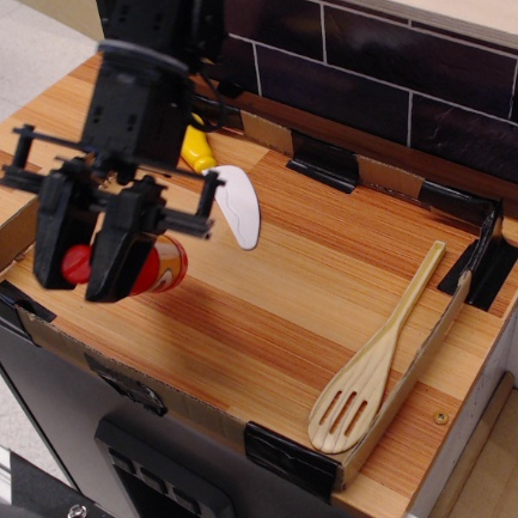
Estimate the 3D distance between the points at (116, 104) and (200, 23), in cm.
5.2
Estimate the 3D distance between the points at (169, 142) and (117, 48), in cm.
5.1
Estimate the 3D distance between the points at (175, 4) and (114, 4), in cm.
3.3
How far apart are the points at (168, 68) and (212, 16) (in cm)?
3.8
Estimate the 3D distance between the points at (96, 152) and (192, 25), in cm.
7.0
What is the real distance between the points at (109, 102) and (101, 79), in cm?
1.1
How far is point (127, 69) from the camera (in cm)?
31.5
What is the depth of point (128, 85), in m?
0.315
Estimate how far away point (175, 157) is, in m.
0.351
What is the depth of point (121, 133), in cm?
31.4
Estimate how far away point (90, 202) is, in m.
0.321
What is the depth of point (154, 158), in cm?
33.1
